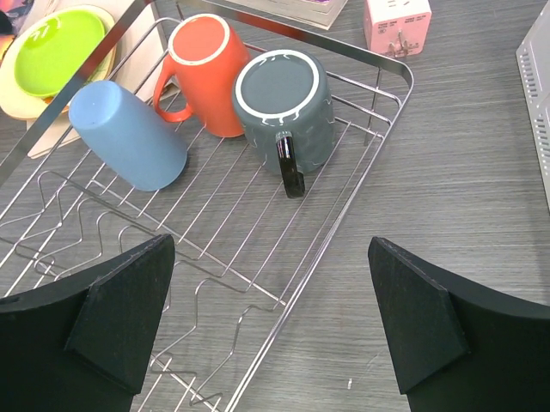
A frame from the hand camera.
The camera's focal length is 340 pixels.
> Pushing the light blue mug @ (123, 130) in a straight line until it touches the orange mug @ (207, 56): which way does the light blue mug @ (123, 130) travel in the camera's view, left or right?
Right
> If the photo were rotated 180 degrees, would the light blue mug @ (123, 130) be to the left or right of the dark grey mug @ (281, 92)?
Right
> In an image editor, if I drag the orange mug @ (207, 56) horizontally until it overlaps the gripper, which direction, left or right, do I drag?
Right
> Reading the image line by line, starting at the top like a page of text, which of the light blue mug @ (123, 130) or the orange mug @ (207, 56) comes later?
The light blue mug
